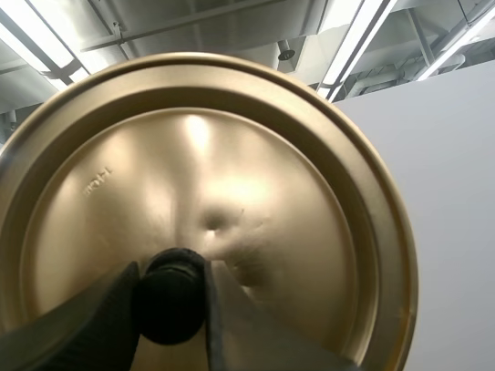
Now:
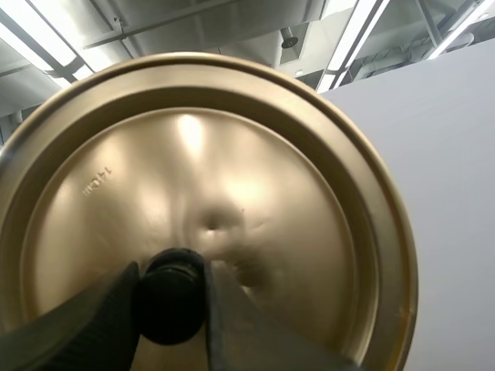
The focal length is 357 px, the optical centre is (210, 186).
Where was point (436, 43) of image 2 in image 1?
[428, 62]
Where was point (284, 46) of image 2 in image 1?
[281, 58]
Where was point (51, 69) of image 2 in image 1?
[48, 70]
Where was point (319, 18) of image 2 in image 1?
[316, 32]
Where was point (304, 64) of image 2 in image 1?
[300, 76]
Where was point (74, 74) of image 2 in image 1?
[70, 76]
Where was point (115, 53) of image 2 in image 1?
[113, 57]
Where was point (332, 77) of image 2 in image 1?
[327, 90]
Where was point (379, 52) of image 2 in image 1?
[374, 68]
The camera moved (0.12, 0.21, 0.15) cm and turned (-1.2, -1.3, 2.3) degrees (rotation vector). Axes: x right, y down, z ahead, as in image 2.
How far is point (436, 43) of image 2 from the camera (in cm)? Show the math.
Match in image 1: (428, 62)
Lens distortion: small
With the camera's turn undone = (428, 62) rotated by (1.2, 1.3, -2.3) degrees = (436, 43)
Shift in x = 436 - 436 = 0 px, too small to triangulate
Depth ≈ 336.8 cm
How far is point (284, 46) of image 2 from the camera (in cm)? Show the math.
Match in image 1: (281, 58)
Lens distortion: small
With the camera's turn undone = (281, 58) rotated by (1.2, 1.3, -2.3) degrees = (285, 46)
Shift in x = 285 - 284 = 1 px, too small to triangulate
Depth ≈ 271.6 cm
